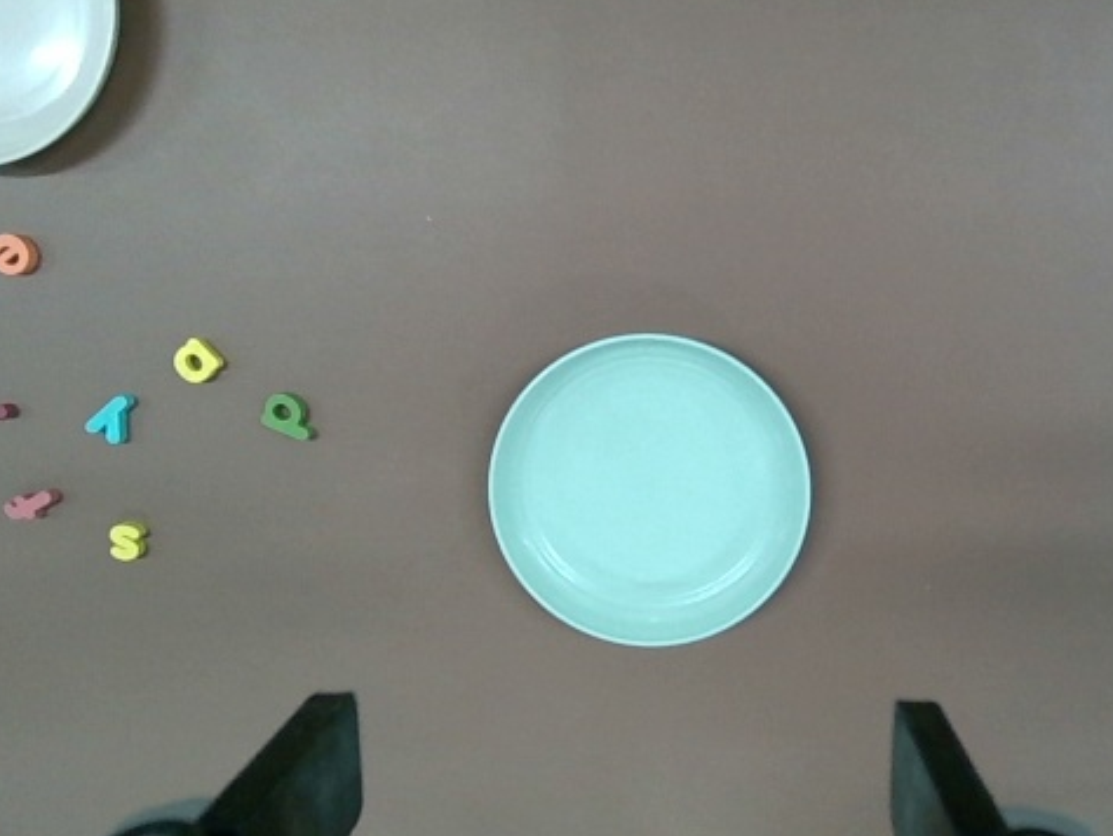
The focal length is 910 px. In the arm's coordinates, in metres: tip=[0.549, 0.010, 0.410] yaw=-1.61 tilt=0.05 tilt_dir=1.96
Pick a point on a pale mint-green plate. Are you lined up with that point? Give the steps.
Pale mint-green plate: pixel (649, 466)
Spot straight below the gripper: (700, 395)
Error right in the picture ≈ -0.033 m
Error up in the picture ≈ -0.045 m
Picture right, in the arm's axes = (cos(yaw), sin(yaw)) = (cos(-1.61), sin(-1.61)) = (-0.039, -0.999)
Picture up, in the arm's axes = (-sin(yaw), cos(yaw)) = (0.999, -0.039)
Move = error right · picture right + error up · picture up = -0.033 · (-0.039, -0.999) + (-0.045) · (0.999, -0.039) = (-0.044, 0.035) m
Target = tip + move = (0.549, 0.010) + (-0.044, 0.035) = (0.505, 0.045) m
Distance to move = √((-0.044)² + 0.035²) = 0.056 m
Lined up (within 0.02 m)? 0.056 ≥ 0.02, so no
